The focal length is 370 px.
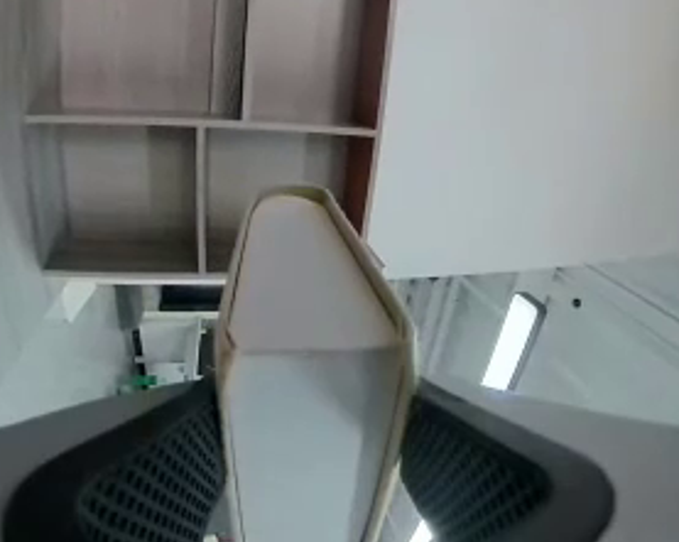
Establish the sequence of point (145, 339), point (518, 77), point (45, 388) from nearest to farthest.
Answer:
point (518, 77), point (45, 388), point (145, 339)

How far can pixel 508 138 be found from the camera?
31.16 inches

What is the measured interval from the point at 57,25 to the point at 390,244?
783 millimetres

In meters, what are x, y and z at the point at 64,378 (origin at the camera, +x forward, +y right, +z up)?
(2.128, -1.803, -0.790)

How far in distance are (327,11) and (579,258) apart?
3.376 feet

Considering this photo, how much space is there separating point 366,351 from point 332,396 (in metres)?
0.014

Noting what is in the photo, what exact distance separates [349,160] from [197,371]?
2969 mm

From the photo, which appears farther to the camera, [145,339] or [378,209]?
[145,339]

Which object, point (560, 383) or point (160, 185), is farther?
point (560, 383)

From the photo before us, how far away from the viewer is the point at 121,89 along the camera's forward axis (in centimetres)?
52.3

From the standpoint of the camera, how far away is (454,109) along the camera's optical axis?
71.8cm

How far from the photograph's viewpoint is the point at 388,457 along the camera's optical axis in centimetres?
9.8

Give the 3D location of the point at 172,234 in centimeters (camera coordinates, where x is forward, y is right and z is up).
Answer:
(68.0, -32.5, 6.5)

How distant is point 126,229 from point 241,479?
27.08 inches

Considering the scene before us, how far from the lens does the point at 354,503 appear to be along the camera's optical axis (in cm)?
10.4

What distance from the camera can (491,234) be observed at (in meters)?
0.906

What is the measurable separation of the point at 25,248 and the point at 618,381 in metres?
2.414

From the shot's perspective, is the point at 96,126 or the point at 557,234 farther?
the point at 557,234

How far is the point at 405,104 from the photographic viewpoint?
685 millimetres

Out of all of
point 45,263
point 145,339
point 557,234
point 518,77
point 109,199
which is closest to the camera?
point 45,263

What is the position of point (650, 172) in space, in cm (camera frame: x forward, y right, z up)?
(102.0, 105.2, 28.5)

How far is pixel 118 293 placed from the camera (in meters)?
3.219

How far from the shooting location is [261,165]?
0.662 metres
